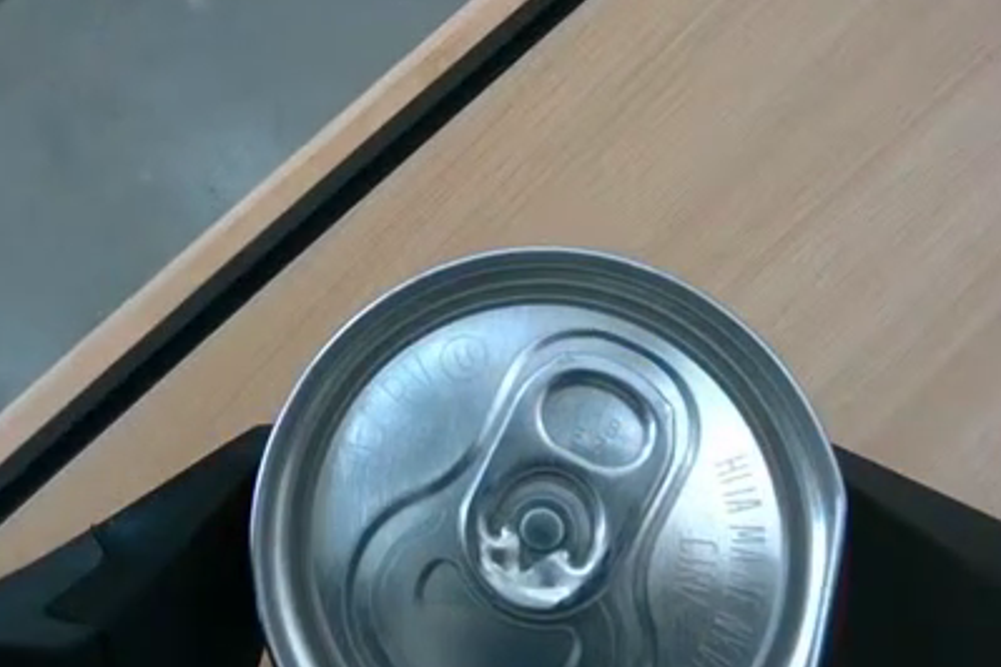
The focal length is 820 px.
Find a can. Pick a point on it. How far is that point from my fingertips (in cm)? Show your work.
Where the fingertips would meet: pixel (533, 465), depth ~ 11.0 cm
Can: pixel (548, 507), depth ~ 7.9 cm
Ahead = object depth - fingertip depth = 7.9 - 11.0 = -3.1 cm
Right of the fingertips ~ -0.1 cm
Down from the fingertips ~ -0.1 cm
Total distance = sqrt(ahead**2 + right**2 + down**2) = sqrt((-3.1)**2 + (-0.1)**2 + (-0.1)**2) = 3.1 cm
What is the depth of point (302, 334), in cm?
20.3
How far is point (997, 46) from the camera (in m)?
0.209
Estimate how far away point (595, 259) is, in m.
0.084
